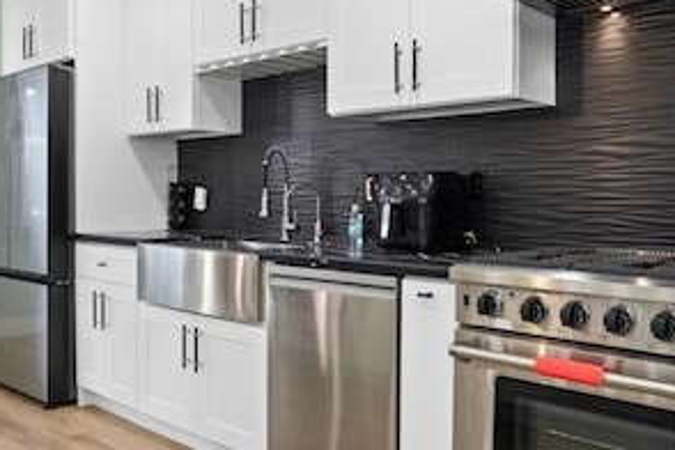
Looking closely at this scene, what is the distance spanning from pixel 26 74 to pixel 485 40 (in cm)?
278

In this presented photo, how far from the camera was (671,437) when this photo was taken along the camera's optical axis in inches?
71.2

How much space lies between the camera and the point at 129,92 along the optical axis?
13.7 ft

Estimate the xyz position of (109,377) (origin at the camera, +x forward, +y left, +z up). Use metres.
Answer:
(3.87, 1.20, -0.80)

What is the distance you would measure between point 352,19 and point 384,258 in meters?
1.02

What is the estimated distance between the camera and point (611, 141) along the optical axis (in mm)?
2559

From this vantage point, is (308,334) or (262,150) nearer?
(308,334)

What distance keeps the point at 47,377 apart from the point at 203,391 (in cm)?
128

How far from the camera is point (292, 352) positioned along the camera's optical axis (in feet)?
9.08

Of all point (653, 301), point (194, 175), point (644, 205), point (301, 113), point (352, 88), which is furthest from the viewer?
point (194, 175)

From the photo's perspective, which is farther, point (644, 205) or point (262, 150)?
point (262, 150)

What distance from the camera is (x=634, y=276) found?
1.86 meters

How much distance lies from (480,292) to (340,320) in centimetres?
63

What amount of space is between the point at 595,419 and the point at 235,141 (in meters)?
2.62

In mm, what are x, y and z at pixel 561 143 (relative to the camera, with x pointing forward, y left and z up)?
(2689, -841, 307)

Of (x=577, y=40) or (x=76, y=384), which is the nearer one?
(x=577, y=40)

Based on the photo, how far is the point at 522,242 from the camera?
9.17ft

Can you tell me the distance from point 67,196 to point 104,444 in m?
1.37

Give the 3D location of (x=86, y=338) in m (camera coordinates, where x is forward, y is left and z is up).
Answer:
(4.03, 1.38, -0.62)

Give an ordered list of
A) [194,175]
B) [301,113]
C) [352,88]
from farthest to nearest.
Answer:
[194,175], [301,113], [352,88]

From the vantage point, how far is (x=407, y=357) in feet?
7.90

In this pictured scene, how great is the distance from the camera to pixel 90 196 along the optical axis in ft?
13.5

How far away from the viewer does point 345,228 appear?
3445 millimetres
